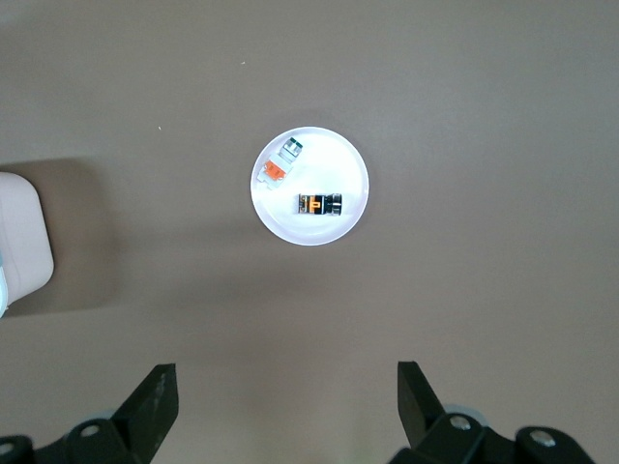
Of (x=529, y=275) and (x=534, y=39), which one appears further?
(x=529, y=275)

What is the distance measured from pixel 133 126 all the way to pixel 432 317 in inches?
22.82

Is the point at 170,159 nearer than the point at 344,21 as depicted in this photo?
No

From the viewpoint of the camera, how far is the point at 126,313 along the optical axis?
0.65 m

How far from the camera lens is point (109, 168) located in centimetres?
60.4

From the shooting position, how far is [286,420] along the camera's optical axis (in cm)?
66.9

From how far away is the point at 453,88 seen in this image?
56.7cm

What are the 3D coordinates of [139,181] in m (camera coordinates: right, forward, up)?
(-0.280, 0.607, 0.085)

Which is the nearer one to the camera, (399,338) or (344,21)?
(344,21)

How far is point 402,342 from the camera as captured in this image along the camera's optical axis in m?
0.64

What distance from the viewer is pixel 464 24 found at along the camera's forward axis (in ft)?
1.81

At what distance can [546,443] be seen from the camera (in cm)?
9.2

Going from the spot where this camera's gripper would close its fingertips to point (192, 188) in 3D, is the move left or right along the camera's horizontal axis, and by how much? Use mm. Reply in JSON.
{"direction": "left", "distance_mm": 182}

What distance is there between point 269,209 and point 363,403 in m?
0.38

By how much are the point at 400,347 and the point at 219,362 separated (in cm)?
31.7

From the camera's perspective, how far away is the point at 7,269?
0.52m

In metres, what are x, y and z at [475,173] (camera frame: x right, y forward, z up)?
(0.258, 0.587, 0.095)

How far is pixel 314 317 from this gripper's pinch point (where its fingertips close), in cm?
47.9

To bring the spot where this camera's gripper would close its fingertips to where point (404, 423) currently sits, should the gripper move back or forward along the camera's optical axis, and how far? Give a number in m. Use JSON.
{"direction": "back", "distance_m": 0.028}

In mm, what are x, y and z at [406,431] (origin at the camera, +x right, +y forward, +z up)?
(34, 134, -71)

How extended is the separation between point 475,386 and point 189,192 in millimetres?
588

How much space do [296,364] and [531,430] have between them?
58.6 centimetres

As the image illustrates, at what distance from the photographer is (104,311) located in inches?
25.42

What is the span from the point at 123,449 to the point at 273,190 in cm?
52.4

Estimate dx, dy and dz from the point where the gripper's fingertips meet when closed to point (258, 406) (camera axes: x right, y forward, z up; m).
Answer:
(-0.084, 0.502, -0.250)
